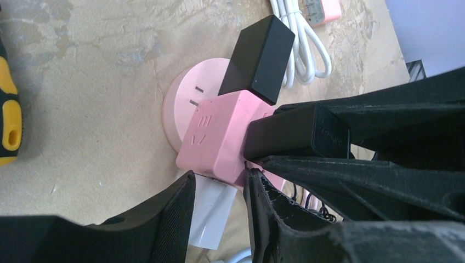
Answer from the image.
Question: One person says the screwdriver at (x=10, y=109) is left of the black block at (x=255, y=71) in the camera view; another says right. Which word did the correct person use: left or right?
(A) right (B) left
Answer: (B) left

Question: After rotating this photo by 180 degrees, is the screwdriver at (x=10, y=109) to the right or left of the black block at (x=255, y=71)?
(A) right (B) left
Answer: (A) right

